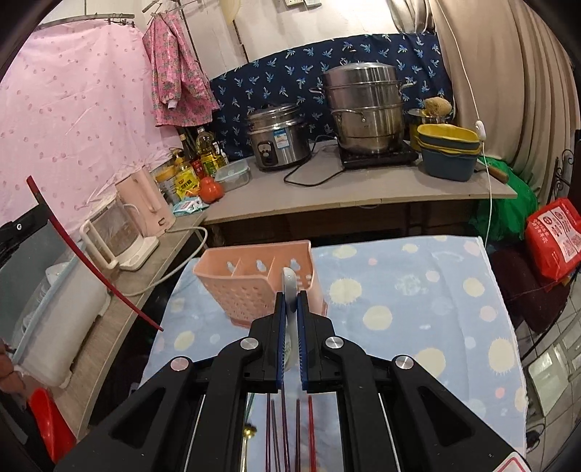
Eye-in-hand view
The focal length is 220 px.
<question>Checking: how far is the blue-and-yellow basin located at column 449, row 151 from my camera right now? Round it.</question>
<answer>I'd say 19 in.</answer>
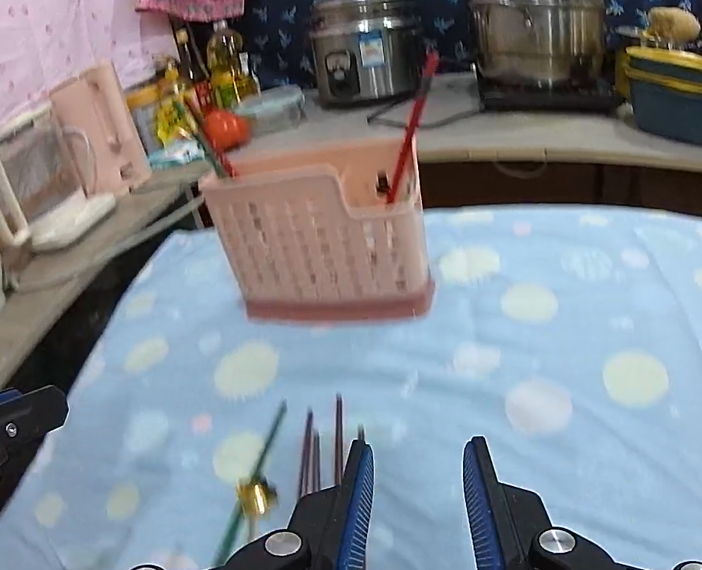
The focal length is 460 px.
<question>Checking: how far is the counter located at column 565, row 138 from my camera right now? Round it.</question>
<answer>I'd say 26 in.</answer>
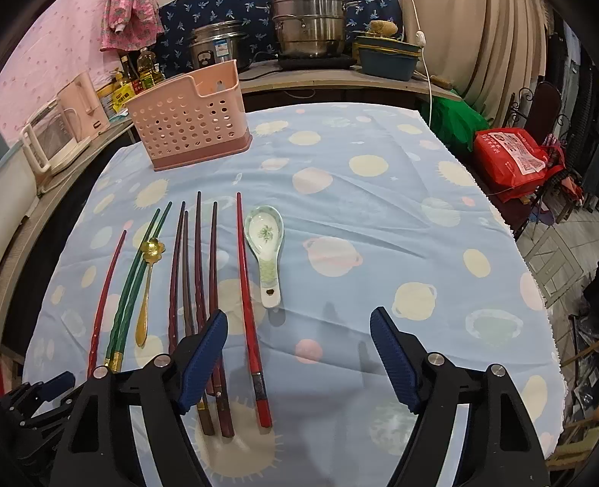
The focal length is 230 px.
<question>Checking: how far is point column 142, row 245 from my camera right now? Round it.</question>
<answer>I'd say 9 in.</answer>
